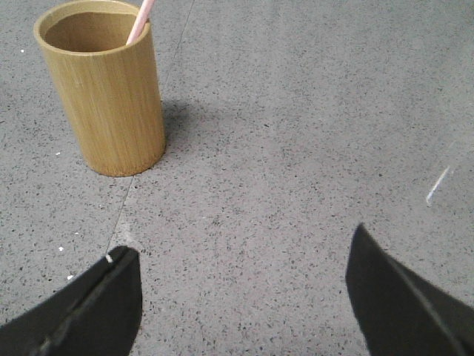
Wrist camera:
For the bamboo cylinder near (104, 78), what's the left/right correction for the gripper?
left: 98 millimetres

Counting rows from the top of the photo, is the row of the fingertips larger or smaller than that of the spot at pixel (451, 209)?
larger

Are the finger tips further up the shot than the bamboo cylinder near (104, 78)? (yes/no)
no

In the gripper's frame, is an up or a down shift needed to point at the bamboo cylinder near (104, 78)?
up

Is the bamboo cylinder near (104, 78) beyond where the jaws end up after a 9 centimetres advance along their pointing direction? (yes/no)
yes

